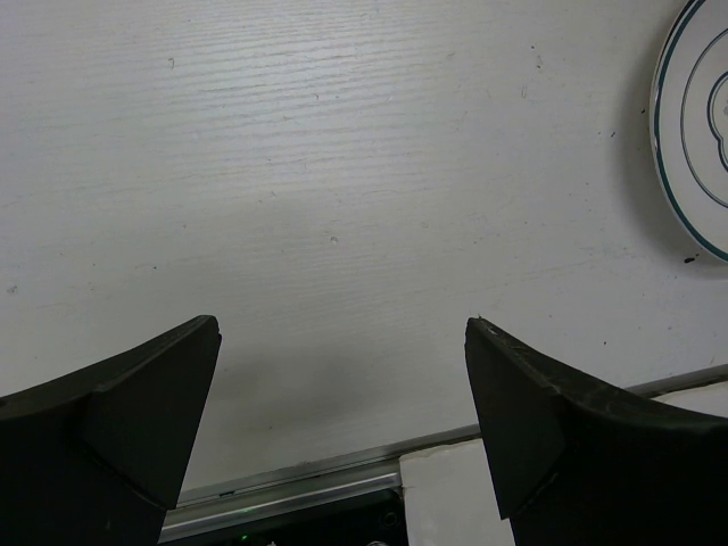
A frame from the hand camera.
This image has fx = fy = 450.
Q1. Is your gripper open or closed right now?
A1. Open

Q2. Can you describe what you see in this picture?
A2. Two dark gripper fingers are over a scuffed white wooden surface, with part of a ringed white plate at the right and a metal strip along the surface's lower edge.

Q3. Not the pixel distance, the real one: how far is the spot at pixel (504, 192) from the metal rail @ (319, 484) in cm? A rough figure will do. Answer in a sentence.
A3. The distance from the spot at pixel (504, 192) to the metal rail @ (319, 484) is 21 cm.

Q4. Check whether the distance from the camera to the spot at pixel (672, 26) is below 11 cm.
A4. no

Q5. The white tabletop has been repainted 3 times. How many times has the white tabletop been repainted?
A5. The white tabletop has been repainted 3 times.

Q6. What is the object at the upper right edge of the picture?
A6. A white plate with dark rings

